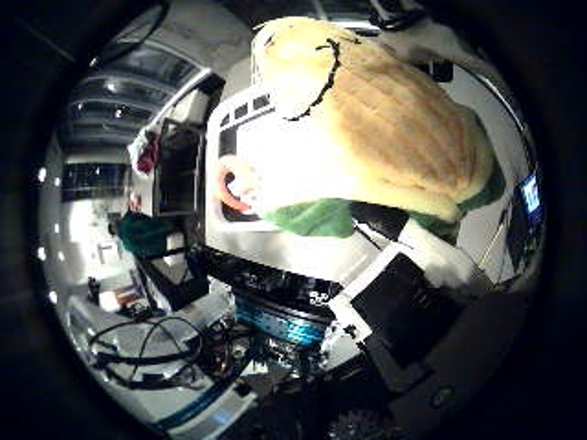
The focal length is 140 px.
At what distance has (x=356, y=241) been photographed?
335mm

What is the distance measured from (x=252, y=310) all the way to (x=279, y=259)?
222 millimetres

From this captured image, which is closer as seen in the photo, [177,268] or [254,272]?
[254,272]

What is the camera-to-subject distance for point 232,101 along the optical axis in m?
0.292

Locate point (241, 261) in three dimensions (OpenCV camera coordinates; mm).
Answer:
(-358, 319, 933)

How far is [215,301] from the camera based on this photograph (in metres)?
0.417

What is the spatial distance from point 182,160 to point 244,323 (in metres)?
2.303

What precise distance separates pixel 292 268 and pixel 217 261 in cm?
111.1

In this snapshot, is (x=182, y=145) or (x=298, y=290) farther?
(x=182, y=145)

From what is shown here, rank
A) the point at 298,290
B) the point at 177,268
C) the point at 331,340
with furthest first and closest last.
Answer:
the point at 177,268 > the point at 298,290 > the point at 331,340

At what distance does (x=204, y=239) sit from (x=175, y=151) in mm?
1686

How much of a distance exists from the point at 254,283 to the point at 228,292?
10.4 centimetres

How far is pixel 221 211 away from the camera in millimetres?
368

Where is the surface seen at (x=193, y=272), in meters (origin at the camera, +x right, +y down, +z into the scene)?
(-1.046, 0.595, 1.222)

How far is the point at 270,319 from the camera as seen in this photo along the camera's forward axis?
0.387 meters

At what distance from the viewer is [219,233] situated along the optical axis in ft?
1.725

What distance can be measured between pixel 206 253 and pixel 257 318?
1.101 metres

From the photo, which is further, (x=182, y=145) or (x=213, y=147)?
(x=182, y=145)

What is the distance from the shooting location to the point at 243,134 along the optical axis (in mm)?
403

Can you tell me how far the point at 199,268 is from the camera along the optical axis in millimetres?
1120

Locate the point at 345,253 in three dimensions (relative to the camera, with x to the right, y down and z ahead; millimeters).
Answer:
(147, 100, 349)

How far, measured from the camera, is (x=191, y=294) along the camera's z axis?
0.508 meters

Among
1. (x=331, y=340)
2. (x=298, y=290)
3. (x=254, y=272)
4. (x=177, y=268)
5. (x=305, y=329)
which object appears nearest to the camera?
(x=331, y=340)
